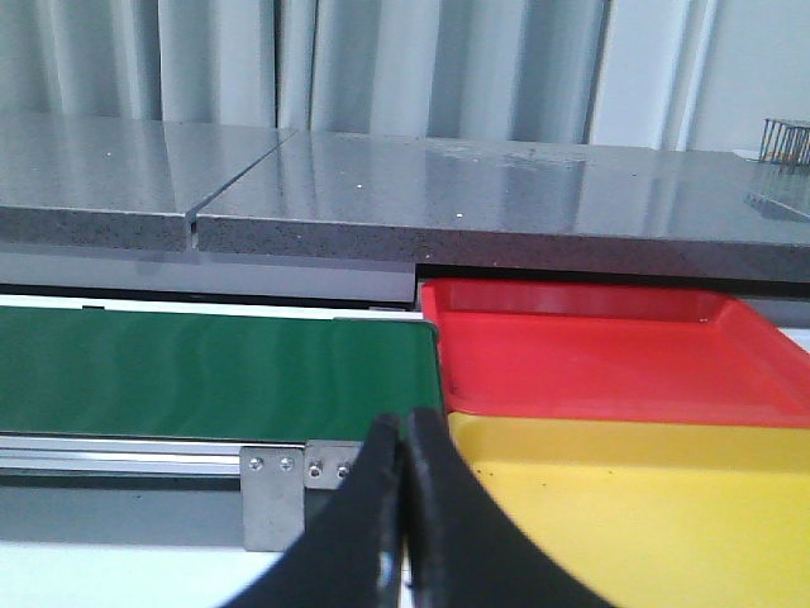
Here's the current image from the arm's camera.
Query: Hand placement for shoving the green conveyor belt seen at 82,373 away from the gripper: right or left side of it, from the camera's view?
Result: Right.
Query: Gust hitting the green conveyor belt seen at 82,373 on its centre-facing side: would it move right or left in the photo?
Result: Left.
